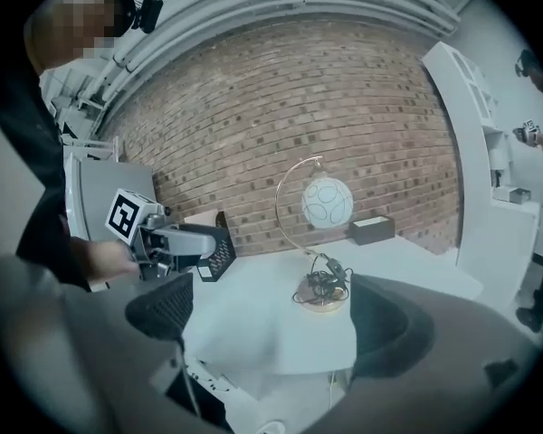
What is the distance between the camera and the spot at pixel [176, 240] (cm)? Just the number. 16.3
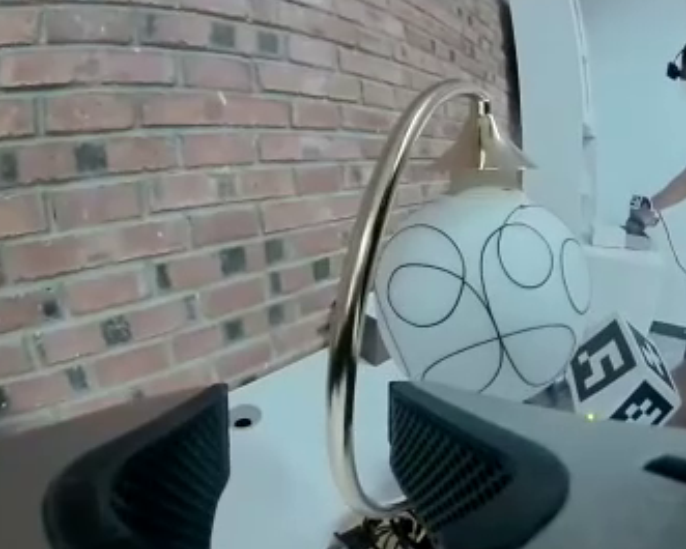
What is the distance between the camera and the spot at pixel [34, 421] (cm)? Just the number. 29.3
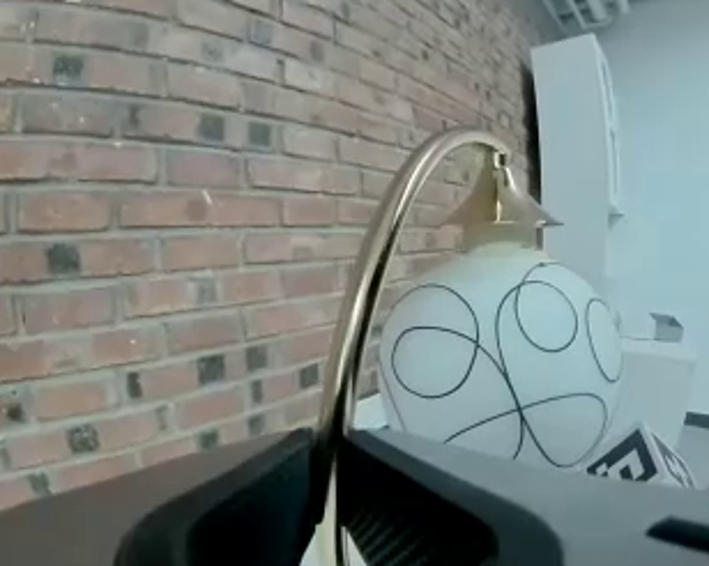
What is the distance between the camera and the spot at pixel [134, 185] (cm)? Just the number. 37.3
